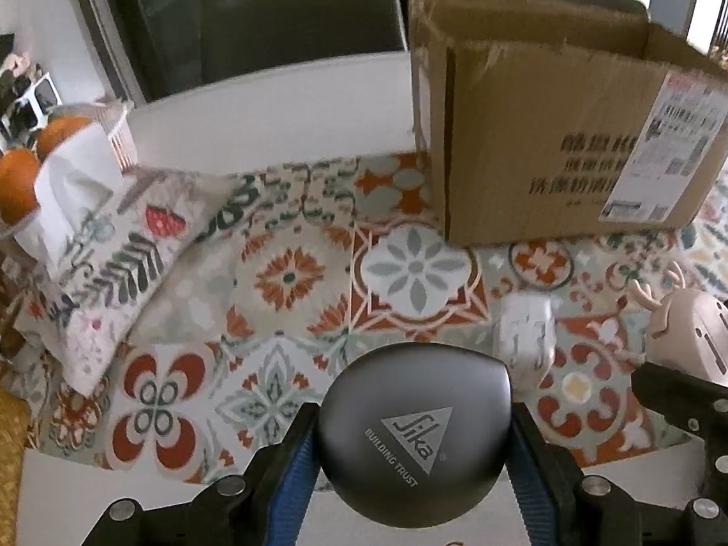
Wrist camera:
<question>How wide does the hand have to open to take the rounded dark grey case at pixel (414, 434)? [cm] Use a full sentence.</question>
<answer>Side to side, the width of the rounded dark grey case at pixel (414, 434) is about 5.1 cm.</answer>
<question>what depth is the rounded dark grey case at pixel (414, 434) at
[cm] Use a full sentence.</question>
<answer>The distance between the lens and the rounded dark grey case at pixel (414, 434) is 9.8 cm.</answer>
